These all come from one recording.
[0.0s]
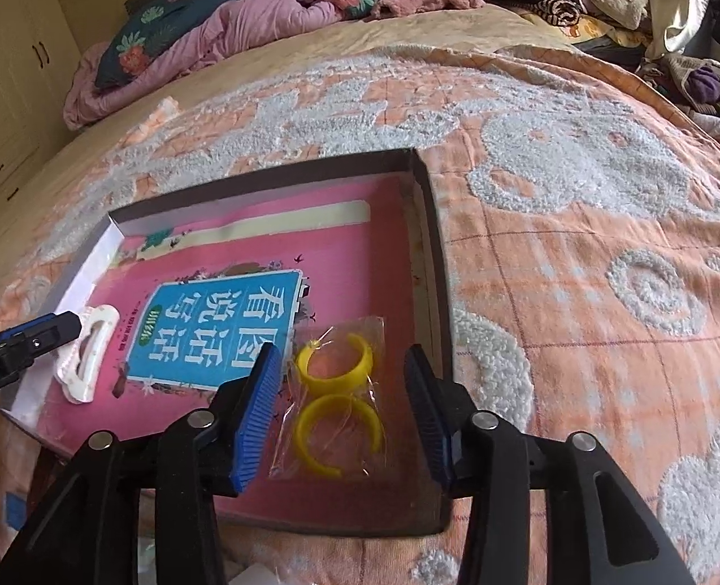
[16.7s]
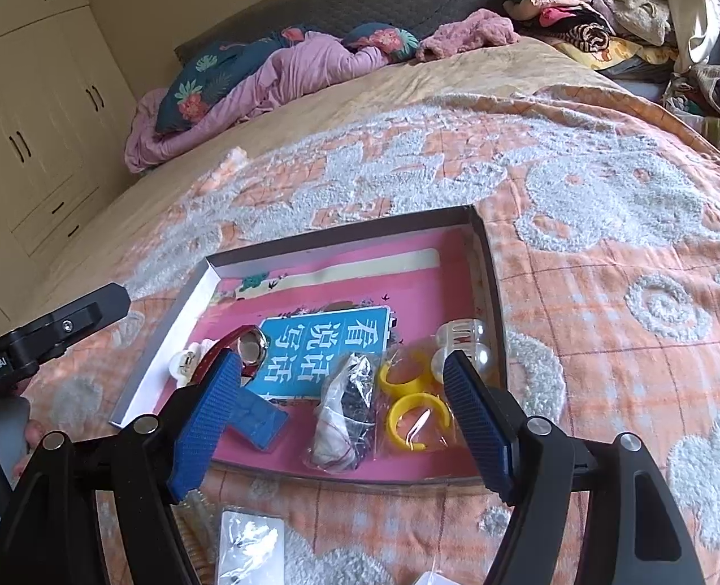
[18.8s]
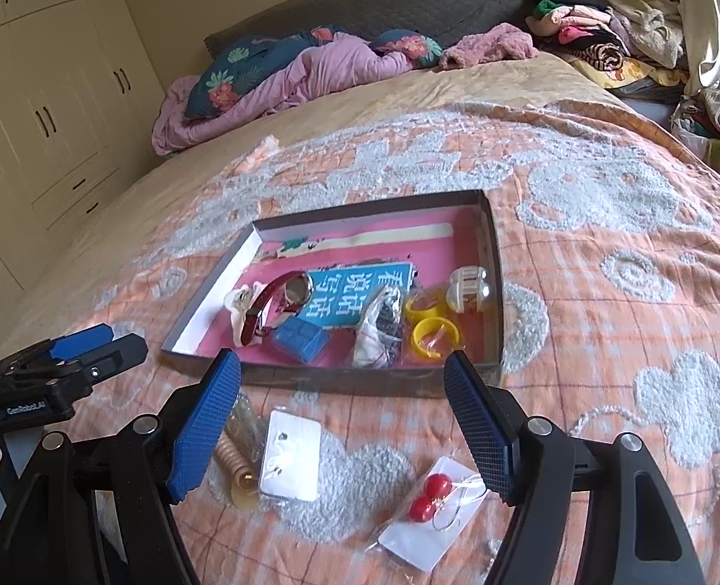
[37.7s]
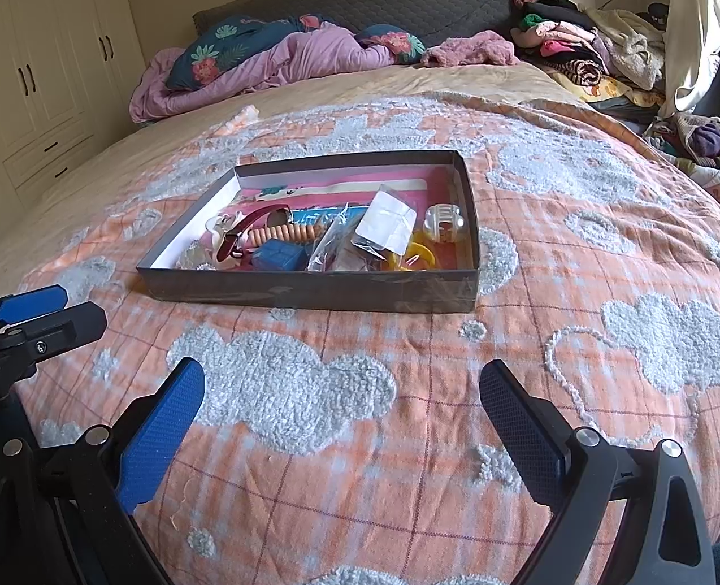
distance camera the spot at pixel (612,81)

~1037 millimetres

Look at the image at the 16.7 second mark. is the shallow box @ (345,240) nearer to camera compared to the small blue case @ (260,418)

no

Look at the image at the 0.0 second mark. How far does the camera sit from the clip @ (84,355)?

~182 millimetres

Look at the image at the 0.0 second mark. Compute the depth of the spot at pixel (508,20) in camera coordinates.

~693 millimetres

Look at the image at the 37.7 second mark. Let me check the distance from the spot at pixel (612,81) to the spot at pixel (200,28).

~2538 millimetres

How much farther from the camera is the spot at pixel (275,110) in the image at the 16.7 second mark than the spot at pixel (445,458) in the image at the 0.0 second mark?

1193 millimetres

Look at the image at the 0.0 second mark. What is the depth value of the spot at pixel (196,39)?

~1000 millimetres

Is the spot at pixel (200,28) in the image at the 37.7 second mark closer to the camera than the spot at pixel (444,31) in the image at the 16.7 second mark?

no

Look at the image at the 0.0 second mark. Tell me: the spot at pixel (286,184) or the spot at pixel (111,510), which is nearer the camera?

the spot at pixel (111,510)

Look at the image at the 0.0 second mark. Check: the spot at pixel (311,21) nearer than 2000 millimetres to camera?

yes

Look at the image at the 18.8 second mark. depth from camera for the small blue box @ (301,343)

~278 millimetres

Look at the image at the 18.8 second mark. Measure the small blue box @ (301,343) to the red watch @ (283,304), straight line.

~93 millimetres

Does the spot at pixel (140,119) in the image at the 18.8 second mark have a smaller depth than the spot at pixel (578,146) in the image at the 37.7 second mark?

no

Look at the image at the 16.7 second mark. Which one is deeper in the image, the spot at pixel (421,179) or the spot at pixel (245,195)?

the spot at pixel (245,195)

